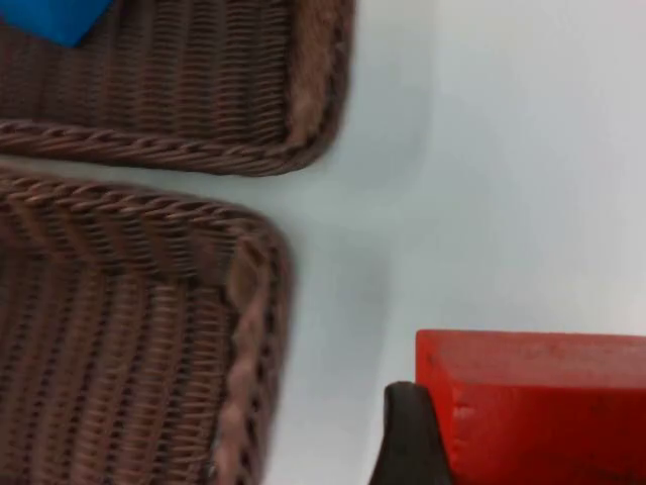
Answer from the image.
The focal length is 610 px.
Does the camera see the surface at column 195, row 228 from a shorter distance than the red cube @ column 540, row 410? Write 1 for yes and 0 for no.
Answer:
0
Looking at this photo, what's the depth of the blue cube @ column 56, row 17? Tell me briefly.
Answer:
From the viewpoint of this photo, the blue cube @ column 56, row 17 is 36.3 centimeters away.
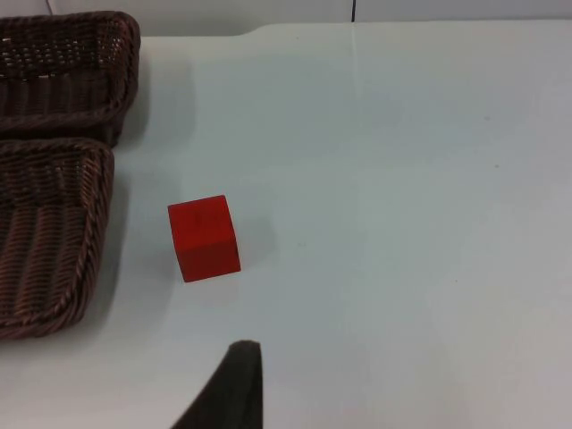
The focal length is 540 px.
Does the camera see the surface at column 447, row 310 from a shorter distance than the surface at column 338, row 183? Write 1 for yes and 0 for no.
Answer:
1
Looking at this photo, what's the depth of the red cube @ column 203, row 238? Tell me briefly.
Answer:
From the viewpoint of this photo, the red cube @ column 203, row 238 is 43.2 centimeters away.
